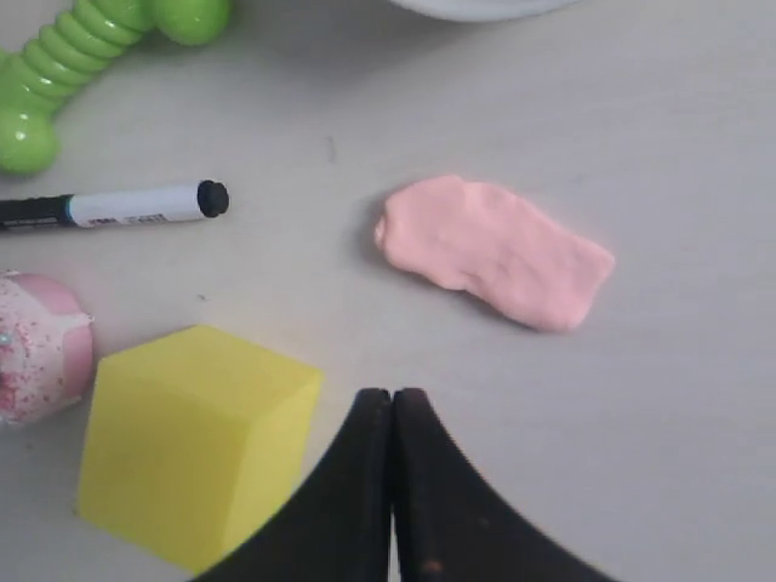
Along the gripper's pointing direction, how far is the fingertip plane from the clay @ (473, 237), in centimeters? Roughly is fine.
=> Something like 10 centimeters.
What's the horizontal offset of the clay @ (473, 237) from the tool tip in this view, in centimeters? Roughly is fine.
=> From here, 3 centimeters to the right.
